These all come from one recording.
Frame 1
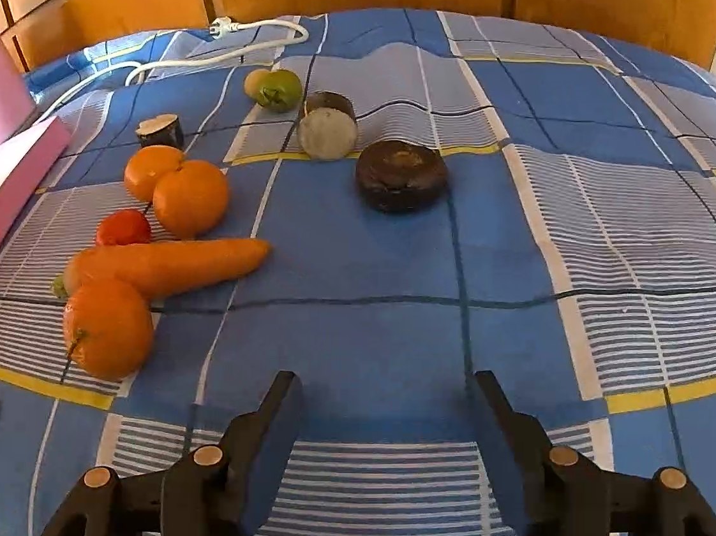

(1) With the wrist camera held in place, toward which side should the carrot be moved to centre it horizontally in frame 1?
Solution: right
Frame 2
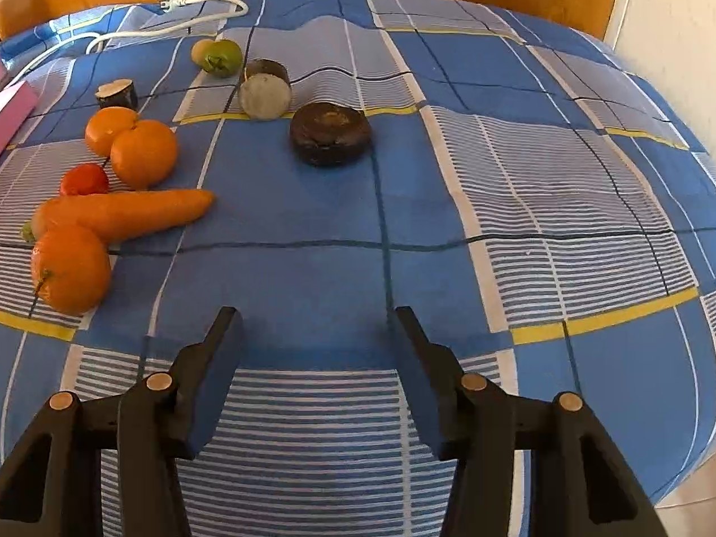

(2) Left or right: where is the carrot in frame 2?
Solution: left
